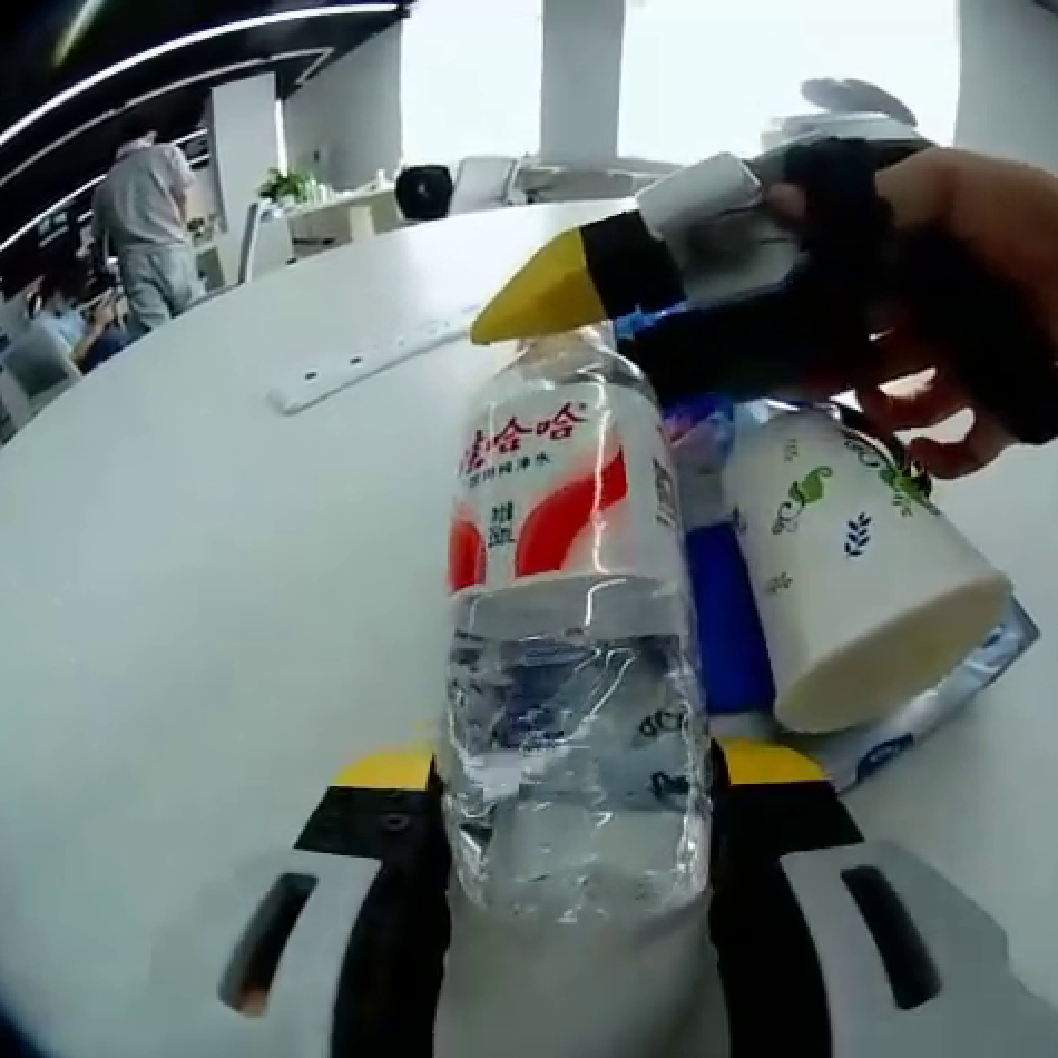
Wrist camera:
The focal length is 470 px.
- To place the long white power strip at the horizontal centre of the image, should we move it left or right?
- right
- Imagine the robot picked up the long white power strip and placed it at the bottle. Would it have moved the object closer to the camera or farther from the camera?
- closer
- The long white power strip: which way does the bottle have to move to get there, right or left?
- left
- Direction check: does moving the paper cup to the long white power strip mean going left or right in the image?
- left
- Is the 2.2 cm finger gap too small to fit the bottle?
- yes
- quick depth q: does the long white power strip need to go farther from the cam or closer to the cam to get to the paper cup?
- closer
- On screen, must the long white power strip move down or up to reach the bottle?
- down
